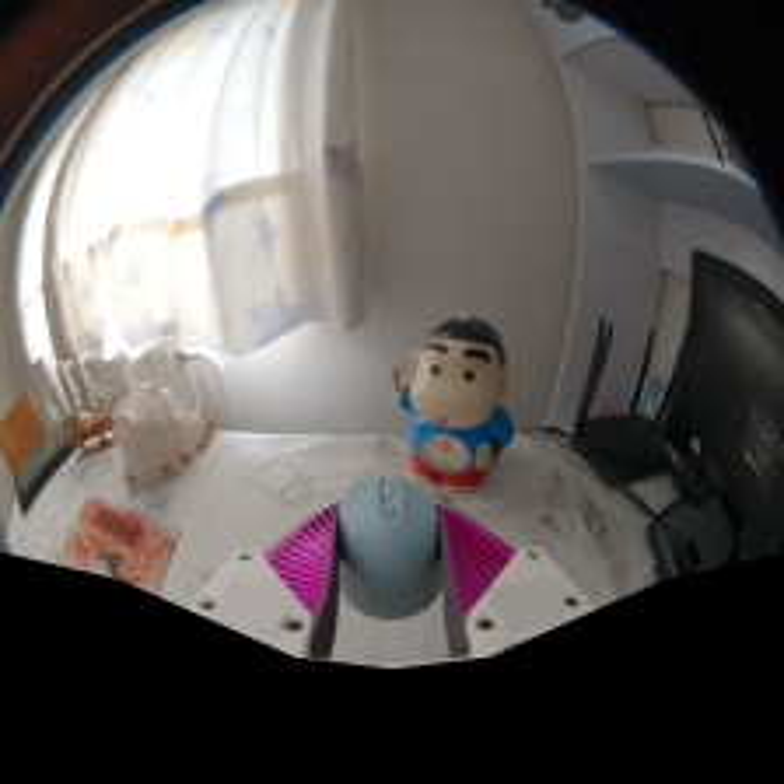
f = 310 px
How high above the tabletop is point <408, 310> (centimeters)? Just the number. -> 14.2
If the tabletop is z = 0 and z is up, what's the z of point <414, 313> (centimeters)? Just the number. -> 13.6
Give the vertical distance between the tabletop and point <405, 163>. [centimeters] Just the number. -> 45.7
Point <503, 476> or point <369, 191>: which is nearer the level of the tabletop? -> point <503, 476>
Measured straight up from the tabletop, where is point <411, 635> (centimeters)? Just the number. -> 0.0
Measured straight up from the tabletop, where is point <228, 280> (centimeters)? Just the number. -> 25.5
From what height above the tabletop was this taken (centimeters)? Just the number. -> 31.9
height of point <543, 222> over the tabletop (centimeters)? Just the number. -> 36.0
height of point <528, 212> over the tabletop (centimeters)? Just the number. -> 37.4
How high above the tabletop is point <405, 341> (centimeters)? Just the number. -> 7.4
